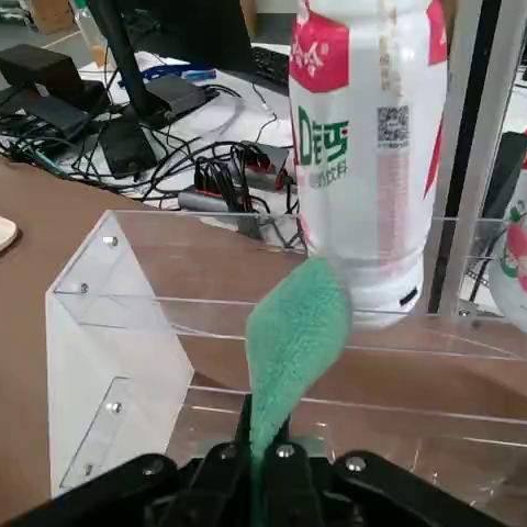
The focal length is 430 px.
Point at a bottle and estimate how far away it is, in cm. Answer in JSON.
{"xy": [369, 74], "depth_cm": 14.0}
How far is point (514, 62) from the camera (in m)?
0.255
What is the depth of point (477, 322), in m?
0.223
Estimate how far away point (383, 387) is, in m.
0.412
